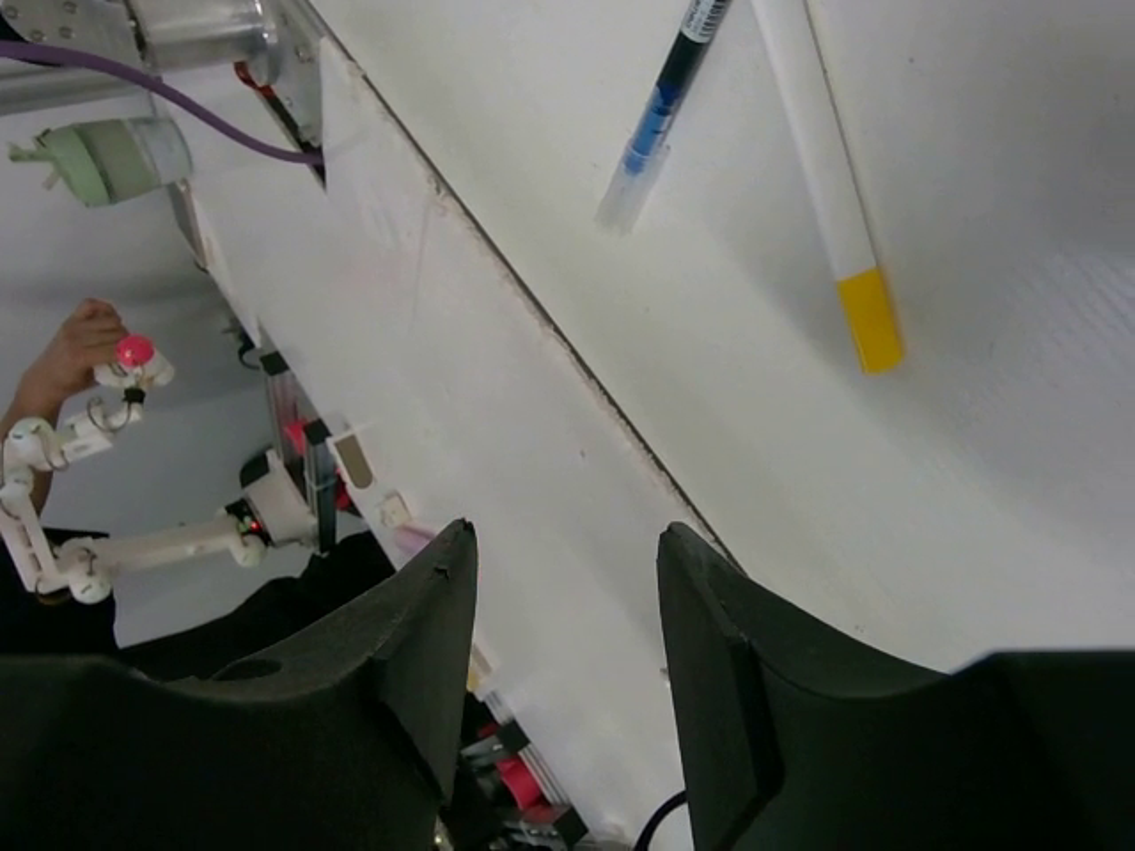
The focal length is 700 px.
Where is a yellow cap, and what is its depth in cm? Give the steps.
Location: (864, 296)
Edges: (859, 276), (886, 370)
Apparent span = √((886 − 859)² + (370 − 276)²) = 98 px
Real span ≈ 3.0 cm
Depth = focal length × real span ÷ apparent span = 700 × 3.0 ÷ 98 = 21.4 cm
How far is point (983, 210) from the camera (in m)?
0.173
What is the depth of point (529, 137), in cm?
30.4
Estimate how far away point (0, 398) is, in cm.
111.2
